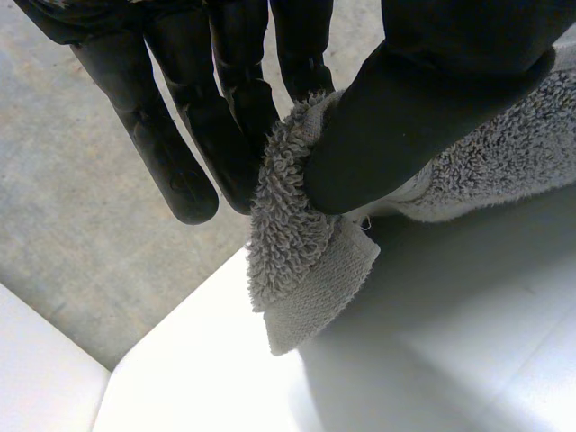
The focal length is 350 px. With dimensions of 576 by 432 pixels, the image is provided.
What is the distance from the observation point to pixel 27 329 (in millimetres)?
532

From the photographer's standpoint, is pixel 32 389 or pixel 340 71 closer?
pixel 32 389

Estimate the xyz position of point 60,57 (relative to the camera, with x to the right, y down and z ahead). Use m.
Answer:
(-0.362, -0.257, 0.555)

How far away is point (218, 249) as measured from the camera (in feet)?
2.185

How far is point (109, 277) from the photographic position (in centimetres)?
61.4

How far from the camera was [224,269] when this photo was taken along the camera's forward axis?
2.124 feet

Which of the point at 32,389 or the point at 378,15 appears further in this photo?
the point at 378,15

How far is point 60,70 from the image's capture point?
0.557 metres

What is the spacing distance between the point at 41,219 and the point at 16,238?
48 millimetres

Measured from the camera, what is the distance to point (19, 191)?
558mm

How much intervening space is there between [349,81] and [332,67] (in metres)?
0.044

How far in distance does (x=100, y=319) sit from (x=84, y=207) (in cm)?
20.0

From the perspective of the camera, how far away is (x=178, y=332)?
1.862 feet

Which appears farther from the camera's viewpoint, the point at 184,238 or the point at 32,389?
the point at 184,238

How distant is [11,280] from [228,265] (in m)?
0.350

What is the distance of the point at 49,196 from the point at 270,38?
0.471 meters

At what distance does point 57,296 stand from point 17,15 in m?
0.445

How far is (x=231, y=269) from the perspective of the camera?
0.627 metres

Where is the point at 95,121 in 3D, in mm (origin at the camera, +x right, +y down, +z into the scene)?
(-319, -160, 579)

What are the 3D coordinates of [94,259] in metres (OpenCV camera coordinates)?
(-0.333, 0.070, 0.603)

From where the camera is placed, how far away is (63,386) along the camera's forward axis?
0.499 meters
